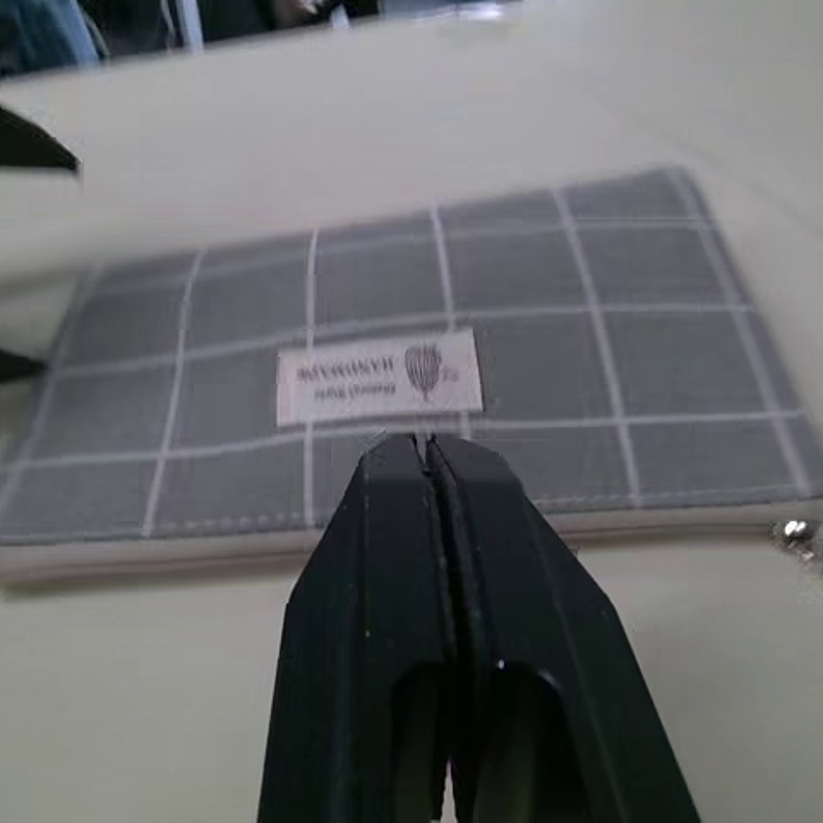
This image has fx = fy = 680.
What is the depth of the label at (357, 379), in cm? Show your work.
True span ≈ 5.5 cm
Opposite edges: (277, 385), (479, 370)
Apparent span = √((479 - 277)² + (385 - 370)²) = 203 px
Distance from the camera = focal length · true span / apparent span = 680 · 5.5 / 203 = 18.4 cm
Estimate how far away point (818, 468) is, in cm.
16.0
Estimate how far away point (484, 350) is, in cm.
18.5
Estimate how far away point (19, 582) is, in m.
0.17
